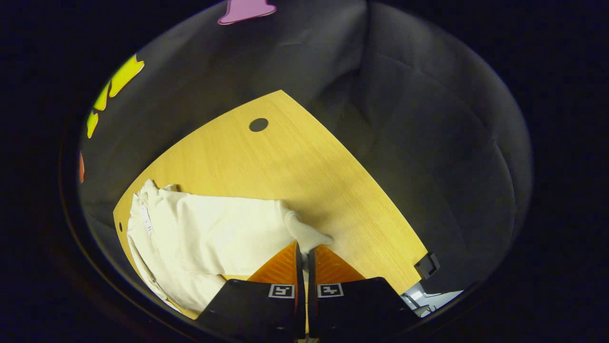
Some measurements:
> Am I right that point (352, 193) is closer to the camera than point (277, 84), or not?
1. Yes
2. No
1
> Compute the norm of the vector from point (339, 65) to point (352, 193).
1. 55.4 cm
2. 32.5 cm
1
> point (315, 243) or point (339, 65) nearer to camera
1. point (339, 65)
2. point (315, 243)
2
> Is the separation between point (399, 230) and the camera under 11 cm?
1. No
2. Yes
1
